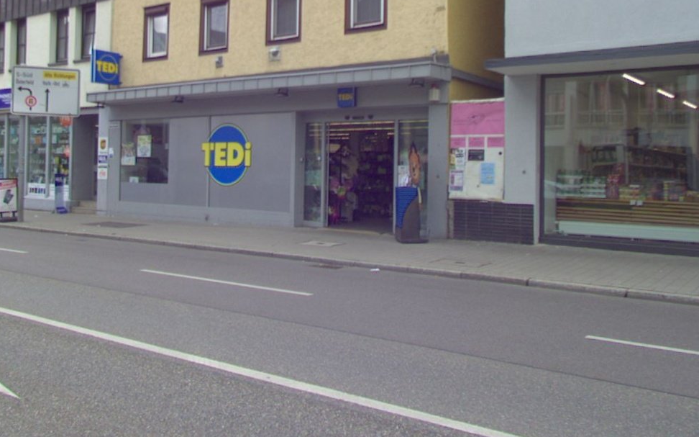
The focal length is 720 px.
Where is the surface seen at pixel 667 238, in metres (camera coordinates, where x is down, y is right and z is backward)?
(0.27, 5.13, -12.78)

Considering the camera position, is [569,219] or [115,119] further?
[115,119]

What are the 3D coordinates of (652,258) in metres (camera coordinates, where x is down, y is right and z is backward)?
(0.56, 4.71, -12.31)

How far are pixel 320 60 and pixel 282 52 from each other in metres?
1.11

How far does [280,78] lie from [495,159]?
4807mm

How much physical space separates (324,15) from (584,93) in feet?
18.6

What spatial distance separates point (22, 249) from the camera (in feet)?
41.2

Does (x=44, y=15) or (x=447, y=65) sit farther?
(x=44, y=15)

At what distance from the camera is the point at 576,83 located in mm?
14780

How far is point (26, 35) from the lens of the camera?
22.0m

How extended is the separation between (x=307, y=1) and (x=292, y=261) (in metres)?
6.67

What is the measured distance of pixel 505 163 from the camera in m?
13.8

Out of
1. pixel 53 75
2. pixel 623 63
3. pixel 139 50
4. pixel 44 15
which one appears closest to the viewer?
pixel 623 63

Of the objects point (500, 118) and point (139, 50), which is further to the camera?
point (139, 50)

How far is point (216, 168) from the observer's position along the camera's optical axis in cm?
1769

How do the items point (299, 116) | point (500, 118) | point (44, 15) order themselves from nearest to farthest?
point (500, 118)
point (299, 116)
point (44, 15)

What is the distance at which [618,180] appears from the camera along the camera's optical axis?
44.8 ft

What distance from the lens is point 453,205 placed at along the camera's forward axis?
46.9 feet

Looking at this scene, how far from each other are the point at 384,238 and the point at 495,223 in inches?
87.3

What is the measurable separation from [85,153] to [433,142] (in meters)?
12.1

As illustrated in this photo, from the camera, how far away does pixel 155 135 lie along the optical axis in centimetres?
2103

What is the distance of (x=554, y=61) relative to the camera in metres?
12.1

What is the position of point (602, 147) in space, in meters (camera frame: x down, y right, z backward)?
(-1.48, 5.16, -15.79)
